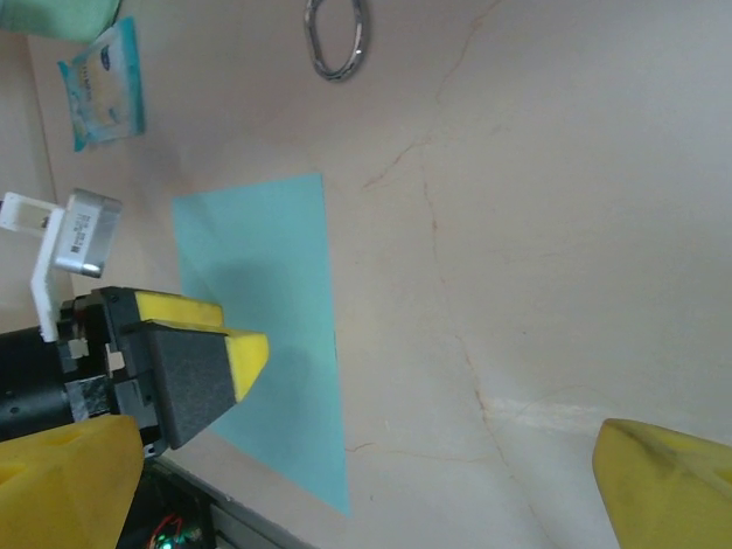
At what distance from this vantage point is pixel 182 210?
36.2 cm

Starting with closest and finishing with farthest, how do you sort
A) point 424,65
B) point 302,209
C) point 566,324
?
point 566,324, point 424,65, point 302,209

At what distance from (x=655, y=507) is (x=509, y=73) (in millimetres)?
137

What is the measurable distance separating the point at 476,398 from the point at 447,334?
0.029 meters

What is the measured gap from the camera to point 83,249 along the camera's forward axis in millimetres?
226

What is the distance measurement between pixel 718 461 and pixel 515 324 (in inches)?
3.93

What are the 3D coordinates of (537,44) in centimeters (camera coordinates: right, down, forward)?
(5.7, -7.6, 15.2)

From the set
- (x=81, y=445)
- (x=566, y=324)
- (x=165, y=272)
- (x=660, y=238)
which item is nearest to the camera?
(x=81, y=445)

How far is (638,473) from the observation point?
81 millimetres

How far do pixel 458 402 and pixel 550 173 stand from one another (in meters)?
0.100

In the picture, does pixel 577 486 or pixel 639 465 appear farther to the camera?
pixel 577 486

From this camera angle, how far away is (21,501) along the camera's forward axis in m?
0.064

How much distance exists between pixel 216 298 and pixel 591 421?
0.877ft

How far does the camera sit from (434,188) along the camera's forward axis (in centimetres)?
18.9

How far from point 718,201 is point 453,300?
9.4cm

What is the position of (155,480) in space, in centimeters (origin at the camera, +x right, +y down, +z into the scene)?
(-21.8, 21.4, 46.9)

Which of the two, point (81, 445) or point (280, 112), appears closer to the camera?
point (81, 445)

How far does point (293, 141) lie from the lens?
25.0 centimetres

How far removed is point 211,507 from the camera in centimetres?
41.3

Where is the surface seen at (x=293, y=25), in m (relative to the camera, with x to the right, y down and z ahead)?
(-0.038, -0.129, 0.236)

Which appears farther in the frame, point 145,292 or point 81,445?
point 145,292

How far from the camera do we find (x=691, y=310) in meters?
0.132

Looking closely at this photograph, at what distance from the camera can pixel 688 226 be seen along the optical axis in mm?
129
